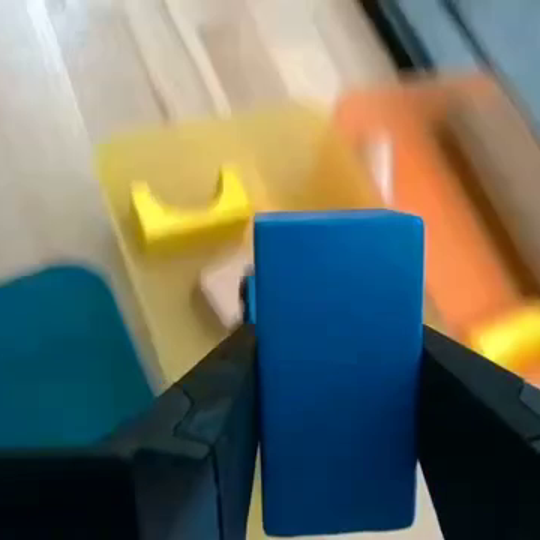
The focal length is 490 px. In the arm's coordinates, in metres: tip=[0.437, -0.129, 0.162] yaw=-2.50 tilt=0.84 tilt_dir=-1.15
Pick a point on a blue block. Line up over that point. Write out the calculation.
Blue block: pixel (338, 360)
Where the gripper would land: (326, 353)
Error right in the image ~ -0.006 m, after correcting for the viewing angle (in raw pixels, the point is right of the landing spot)
Error up in the image ~ -0.008 m
Image right, in the arm's axes = (cos(yaw), sin(yaw)) = (cos(-2.50), sin(-2.50)) = (-0.801, -0.598)
Image up, in the arm's axes = (-sin(yaw), cos(yaw)) = (0.598, -0.801)
Move = error right * image right + error up * image up = -0.006 * (-0.801, -0.598) + (-0.008) * (0.598, -0.801) = (0.000, 0.010) m
Target = tip + move = (0.437, -0.129) + (0.000, 0.010) = (0.437, -0.119) m
Length of the move = sqrt(0.000**2 + 0.010**2) = 0.010 m
Lined up before moving (within 0.02 m)? 0.010 < 0.02, so yes
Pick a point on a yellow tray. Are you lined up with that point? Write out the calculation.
Yellow tray: pixel (249, 165)
Where the gripper would land: (326, 353)
Error right in the image ~ 0.003 m
Error up in the image ~ 0.155 m
Image right, in the arm's axes = (cos(yaw), sin(yaw)) = (cos(-2.50), sin(-2.50)) = (-0.801, -0.598)
Image up, in the arm's axes = (-sin(yaw), cos(yaw)) = (0.598, -0.801)
Move = error right * image right + error up * image up = 0.003 * (-0.801, -0.598) + 0.155 * (0.598, -0.801) = (0.090, -0.126) m
Target = tip + move = (0.437, -0.129) + (0.090, -0.126) = (0.527, -0.255) m
Length of the move = sqrt(0.090**2 + (-0.126)**2) = 0.155 m
Lined up (within 0.02 m)? 0.155 >= 0.02, so no
